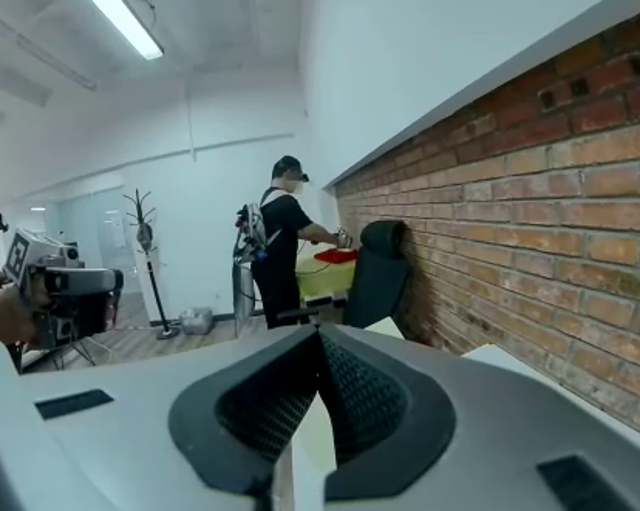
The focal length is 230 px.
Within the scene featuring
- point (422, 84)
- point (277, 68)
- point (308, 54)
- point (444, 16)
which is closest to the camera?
point (444, 16)

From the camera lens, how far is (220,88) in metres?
2.320

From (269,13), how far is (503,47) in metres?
2.492

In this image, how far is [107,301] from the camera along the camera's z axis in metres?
0.244

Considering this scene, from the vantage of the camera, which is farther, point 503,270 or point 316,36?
point 316,36

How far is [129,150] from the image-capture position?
2.323m

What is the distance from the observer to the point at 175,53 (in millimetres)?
1863

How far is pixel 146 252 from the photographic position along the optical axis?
2.388 m

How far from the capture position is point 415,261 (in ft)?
3.508

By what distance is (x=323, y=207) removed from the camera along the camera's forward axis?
8.756 feet

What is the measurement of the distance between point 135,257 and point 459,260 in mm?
3362

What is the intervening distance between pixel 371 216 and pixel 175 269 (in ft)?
8.051

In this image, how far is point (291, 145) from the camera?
8.433ft

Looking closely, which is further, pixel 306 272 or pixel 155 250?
pixel 155 250

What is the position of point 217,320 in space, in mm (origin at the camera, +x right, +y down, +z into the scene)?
(-1279, 846, 2832)

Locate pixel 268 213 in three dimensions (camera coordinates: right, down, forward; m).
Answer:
(-0.315, -0.248, 1.379)

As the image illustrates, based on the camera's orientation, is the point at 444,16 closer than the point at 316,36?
Yes

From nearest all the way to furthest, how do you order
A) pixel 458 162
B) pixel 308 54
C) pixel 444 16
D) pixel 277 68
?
pixel 444 16 < pixel 458 162 < pixel 308 54 < pixel 277 68

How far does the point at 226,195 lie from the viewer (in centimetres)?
258.6

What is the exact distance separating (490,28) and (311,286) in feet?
5.534

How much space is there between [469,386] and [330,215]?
2.676m

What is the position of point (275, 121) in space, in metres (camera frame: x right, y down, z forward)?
(-0.541, -1.609, 2.491)

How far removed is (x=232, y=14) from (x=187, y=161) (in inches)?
68.85
